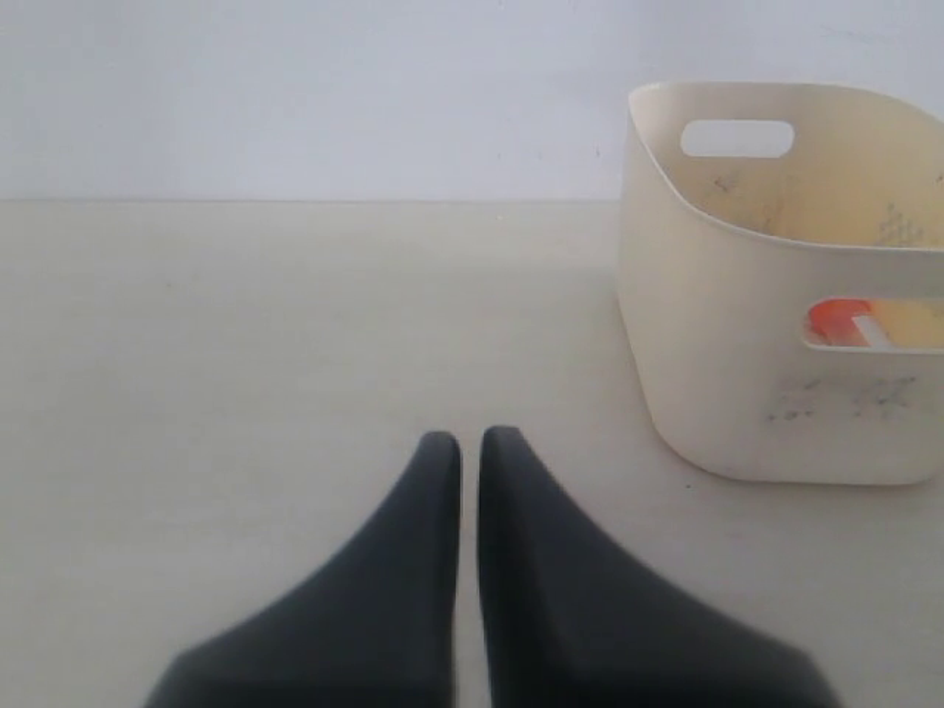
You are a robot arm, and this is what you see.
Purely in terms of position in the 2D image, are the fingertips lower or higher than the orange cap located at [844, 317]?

lower

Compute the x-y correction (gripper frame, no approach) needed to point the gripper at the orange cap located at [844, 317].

right by 240 millimeters, down by 92 millimeters

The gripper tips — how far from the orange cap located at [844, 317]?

429 millimeters

